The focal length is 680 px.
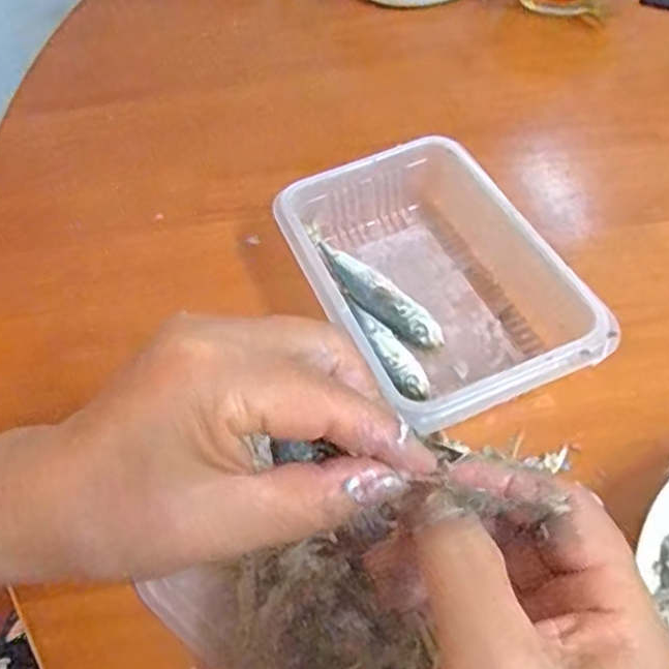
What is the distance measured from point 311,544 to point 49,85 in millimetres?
504

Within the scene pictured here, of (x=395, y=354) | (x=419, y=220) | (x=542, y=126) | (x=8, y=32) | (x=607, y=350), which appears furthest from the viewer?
(x=8, y=32)

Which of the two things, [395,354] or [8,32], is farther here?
[8,32]

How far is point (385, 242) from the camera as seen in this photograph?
447mm

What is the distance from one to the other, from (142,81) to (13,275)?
224mm

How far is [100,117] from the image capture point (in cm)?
56.1

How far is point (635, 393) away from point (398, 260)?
0.158 metres

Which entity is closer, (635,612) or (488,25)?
(635,612)

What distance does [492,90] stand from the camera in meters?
0.540

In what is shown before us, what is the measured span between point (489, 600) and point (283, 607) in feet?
0.413

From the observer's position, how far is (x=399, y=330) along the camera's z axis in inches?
15.60

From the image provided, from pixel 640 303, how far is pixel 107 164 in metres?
0.401

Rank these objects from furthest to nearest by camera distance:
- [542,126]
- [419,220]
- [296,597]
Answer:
[542,126] > [419,220] > [296,597]

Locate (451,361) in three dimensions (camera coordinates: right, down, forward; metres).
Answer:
(0.066, 0.015, 0.391)

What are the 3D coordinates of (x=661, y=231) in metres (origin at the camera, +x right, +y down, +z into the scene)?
(0.212, -0.068, 0.445)

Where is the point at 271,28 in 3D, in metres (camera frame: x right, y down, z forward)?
(-0.060, -0.291, 0.618)

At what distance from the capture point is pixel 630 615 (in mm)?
195

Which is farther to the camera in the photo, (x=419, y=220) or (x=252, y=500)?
(x=419, y=220)

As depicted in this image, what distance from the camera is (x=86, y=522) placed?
0.203 metres

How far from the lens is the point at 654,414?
373 mm

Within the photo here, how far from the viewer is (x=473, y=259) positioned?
1.426 feet

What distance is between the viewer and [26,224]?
1.602 ft
